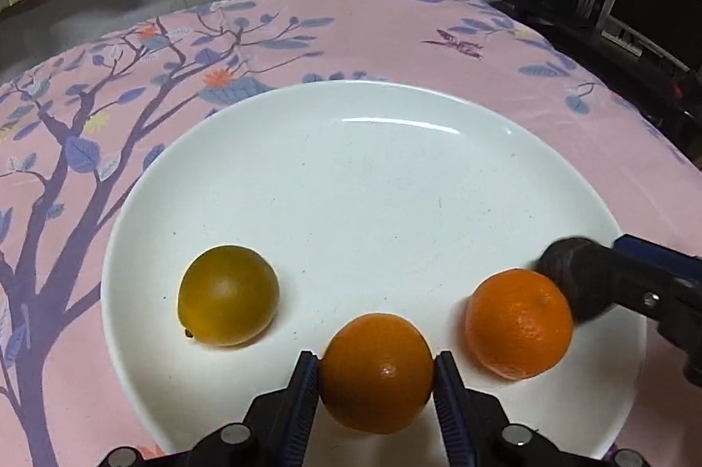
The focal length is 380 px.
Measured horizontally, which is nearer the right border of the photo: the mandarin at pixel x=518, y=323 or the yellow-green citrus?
the mandarin

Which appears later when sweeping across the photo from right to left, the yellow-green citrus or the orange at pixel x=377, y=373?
the yellow-green citrus

